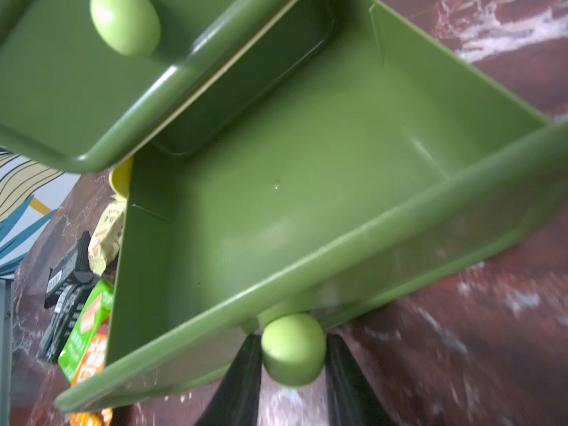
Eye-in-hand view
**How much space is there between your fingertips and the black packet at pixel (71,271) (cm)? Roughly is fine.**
32 cm

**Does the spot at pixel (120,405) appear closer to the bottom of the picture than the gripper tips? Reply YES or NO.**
YES

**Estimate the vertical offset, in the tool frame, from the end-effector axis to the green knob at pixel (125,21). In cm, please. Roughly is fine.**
up: 11 cm

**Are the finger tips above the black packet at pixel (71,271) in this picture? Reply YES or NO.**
NO

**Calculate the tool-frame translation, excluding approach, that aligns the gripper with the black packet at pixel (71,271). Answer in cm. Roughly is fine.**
left: 26 cm, down: 10 cm

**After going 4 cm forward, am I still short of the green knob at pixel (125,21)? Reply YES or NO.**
YES

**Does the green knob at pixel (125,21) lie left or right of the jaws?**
left

